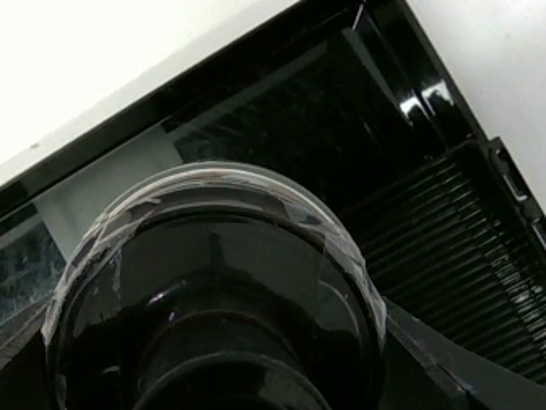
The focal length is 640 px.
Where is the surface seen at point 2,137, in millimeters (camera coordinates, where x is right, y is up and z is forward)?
(-146, 36, 333)

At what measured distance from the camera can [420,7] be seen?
330mm

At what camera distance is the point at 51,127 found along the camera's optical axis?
33.3cm

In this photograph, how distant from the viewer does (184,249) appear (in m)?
0.104

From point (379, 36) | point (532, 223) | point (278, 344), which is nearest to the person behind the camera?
point (278, 344)

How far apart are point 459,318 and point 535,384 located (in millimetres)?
235

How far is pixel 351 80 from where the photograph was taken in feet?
1.059

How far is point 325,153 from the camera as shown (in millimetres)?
321

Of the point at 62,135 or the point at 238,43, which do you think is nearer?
the point at 238,43

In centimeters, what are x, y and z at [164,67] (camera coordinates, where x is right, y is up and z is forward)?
(-5.7, 7.2, 33.2)

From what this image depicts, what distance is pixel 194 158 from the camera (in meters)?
0.326

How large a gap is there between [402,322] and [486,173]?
175mm

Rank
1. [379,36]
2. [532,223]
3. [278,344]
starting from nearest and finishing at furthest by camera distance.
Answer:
[278,344] → [532,223] → [379,36]

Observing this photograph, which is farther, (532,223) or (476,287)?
(476,287)

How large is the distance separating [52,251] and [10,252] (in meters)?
0.024

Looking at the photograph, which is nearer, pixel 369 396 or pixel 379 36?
pixel 369 396

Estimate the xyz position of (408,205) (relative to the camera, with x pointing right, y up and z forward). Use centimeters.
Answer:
(6.5, -0.1, 31.8)

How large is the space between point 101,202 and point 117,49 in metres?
0.081

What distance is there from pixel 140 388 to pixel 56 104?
27.6cm

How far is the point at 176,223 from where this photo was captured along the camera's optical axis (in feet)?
0.351

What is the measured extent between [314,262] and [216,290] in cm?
1.7

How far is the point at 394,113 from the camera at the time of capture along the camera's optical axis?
1.050ft

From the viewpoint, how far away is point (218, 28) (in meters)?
0.331
